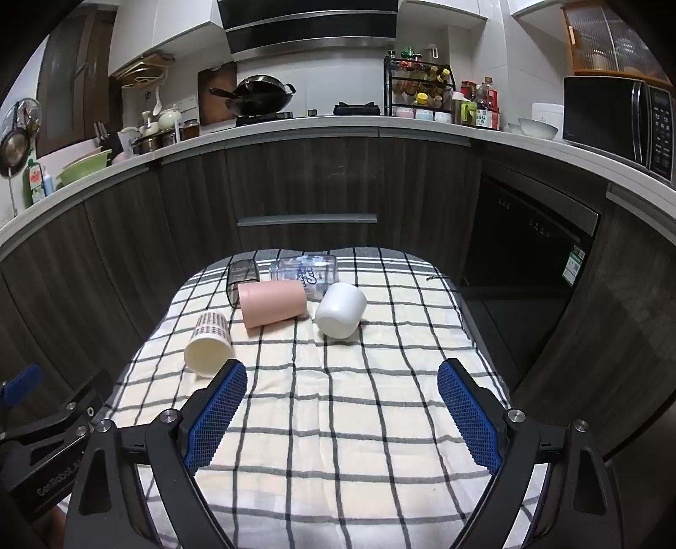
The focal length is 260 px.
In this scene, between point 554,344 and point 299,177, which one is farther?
point 299,177

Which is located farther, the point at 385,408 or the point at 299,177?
the point at 299,177

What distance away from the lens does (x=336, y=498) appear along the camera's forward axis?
20.0cm

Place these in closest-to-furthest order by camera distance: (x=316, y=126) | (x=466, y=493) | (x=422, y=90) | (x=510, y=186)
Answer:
1. (x=466, y=493)
2. (x=510, y=186)
3. (x=316, y=126)
4. (x=422, y=90)

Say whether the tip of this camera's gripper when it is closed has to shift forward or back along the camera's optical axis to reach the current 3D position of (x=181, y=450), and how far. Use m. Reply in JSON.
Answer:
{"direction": "back", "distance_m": 0.074}

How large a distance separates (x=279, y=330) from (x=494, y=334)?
2.423 ft

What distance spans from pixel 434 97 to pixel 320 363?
1.277 metres

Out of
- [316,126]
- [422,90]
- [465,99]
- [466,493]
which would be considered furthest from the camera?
[422,90]

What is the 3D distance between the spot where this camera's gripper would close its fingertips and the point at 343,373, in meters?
0.221

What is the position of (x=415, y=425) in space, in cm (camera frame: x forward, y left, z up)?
(26.7, -8.5, -15.8)

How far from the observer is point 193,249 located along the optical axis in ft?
3.589

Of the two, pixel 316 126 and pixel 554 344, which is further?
pixel 316 126

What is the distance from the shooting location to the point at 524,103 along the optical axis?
0.613m

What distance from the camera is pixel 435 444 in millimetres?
244

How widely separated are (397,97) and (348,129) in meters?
0.595

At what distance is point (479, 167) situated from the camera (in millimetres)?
809

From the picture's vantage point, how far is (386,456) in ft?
0.781

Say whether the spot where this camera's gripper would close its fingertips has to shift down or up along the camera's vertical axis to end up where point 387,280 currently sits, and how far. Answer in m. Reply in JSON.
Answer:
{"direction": "up", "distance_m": 0.057}

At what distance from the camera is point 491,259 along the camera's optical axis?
805mm

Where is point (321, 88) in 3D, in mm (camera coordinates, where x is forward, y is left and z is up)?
(1105, 114, 1108)

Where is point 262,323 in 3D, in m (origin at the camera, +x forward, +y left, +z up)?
(0.398, 0.127, -0.052)

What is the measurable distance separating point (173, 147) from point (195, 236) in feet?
1.426

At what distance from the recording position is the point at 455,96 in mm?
882

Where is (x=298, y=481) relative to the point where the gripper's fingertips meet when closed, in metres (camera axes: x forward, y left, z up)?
(0.085, 0.046, -0.160)

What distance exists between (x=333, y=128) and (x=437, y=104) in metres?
0.607

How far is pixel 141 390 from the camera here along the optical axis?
0.945ft

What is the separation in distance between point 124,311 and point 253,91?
40.44 inches
